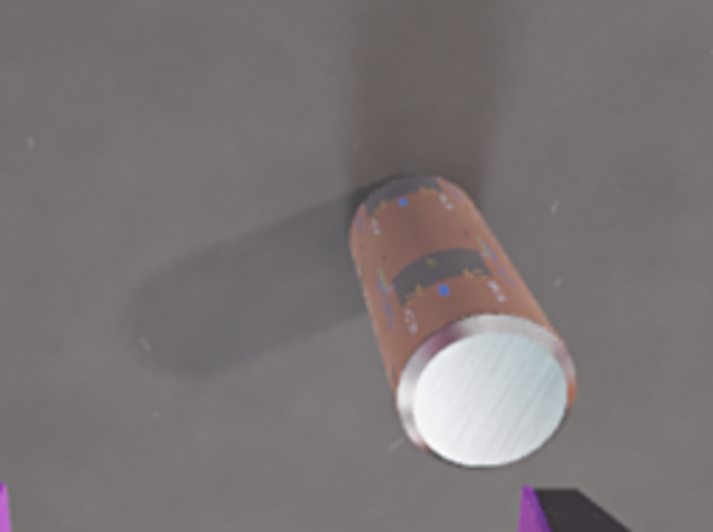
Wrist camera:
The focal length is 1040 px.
What's the camera's distance to the can located at (457, 327)? Answer: Approx. 308 millimeters.
Distance between the can located at (457, 327) and the spot at (711, 35) please Answer: Approx. 188 millimeters.
What is the depth value of the spot at (407, 54)? Answer: Approx. 407 millimeters.
Please report the distance between the lens and the spot at (97, 220). Answer: Approx. 419 millimeters.
Give me the depth of the spot at (455, 116). Answer: Approx. 420 millimeters.
